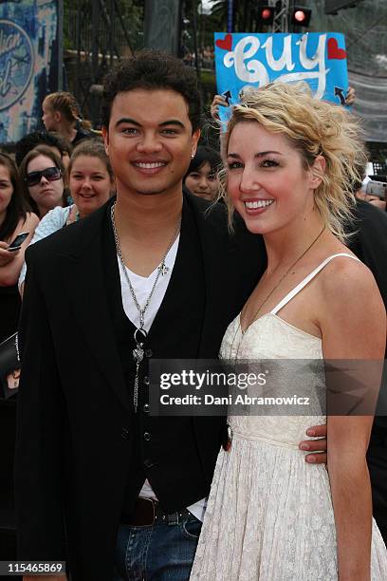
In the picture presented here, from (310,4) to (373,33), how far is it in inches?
45.9

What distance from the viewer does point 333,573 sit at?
191 centimetres

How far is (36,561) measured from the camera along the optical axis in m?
2.22

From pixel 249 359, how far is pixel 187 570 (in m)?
0.73

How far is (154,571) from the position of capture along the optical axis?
2217 mm

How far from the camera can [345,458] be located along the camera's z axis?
1869 millimetres

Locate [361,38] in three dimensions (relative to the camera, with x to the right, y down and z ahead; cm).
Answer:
(283, -423, 1216)

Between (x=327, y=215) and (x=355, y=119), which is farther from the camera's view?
(x=355, y=119)

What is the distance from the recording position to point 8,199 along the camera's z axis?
3945 millimetres

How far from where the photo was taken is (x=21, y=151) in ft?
18.6

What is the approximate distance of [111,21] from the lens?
41.5 ft

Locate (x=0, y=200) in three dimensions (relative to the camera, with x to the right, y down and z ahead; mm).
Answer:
(-1045, -485, 3920)

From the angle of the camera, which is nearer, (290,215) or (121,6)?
(290,215)

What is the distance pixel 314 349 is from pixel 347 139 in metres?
0.67

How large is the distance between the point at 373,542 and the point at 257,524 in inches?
12.8

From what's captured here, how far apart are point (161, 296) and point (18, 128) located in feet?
25.1

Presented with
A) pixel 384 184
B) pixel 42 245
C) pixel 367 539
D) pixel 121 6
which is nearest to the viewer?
pixel 367 539

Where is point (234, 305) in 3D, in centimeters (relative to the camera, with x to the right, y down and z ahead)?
(13, 4, 220)

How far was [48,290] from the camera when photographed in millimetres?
2164

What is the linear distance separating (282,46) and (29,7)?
5.18 meters

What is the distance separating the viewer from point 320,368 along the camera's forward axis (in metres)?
1.93

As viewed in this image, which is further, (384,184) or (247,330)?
(384,184)

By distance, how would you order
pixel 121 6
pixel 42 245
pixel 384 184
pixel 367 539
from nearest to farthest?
pixel 367 539
pixel 42 245
pixel 384 184
pixel 121 6
